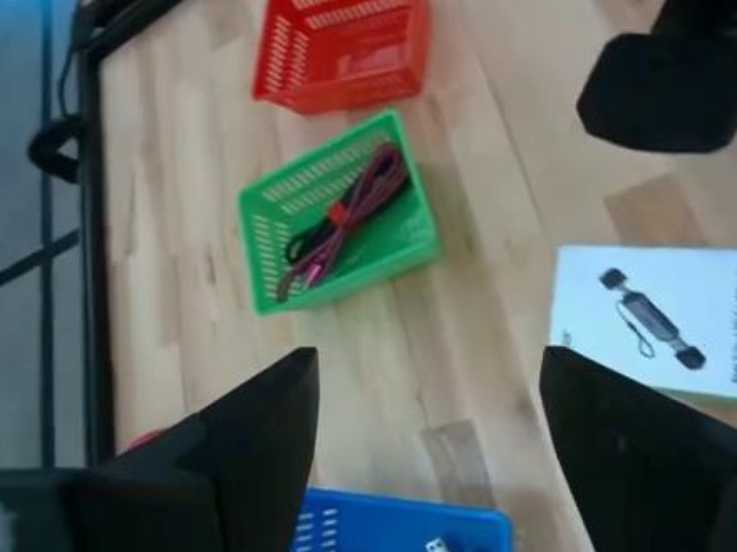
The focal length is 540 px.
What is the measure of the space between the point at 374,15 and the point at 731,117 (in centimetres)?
36.4

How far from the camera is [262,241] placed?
0.448 metres

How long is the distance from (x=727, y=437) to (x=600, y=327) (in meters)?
0.282

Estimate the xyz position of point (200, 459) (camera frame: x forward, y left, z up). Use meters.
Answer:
(0.063, 0.019, -0.021)

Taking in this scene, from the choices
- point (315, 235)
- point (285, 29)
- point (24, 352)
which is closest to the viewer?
point (315, 235)

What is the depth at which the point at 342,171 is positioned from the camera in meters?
0.445

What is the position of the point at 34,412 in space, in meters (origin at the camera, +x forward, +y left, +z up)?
(2.026, 1.234, -0.505)

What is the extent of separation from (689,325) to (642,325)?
0.082 ft

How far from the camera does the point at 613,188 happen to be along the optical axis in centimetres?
36.1

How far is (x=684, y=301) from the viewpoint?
0.311 m

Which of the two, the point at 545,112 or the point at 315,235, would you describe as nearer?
the point at 545,112

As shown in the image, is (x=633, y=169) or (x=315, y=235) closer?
(x=633, y=169)

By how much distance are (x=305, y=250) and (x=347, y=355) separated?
0.091 metres

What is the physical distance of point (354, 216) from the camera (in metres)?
0.420

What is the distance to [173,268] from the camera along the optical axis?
0.554 meters

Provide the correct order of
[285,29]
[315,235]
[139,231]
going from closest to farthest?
[315,235]
[285,29]
[139,231]

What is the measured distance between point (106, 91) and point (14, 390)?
1879mm

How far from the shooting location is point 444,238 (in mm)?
414

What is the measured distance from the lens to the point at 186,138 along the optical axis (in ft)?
1.948

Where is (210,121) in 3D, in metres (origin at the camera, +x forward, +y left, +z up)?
(0.582, 0.168, 0.165)

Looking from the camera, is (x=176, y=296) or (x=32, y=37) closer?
(x=176, y=296)

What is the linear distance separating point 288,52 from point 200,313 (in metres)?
0.260

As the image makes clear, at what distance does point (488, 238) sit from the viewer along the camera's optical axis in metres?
0.397
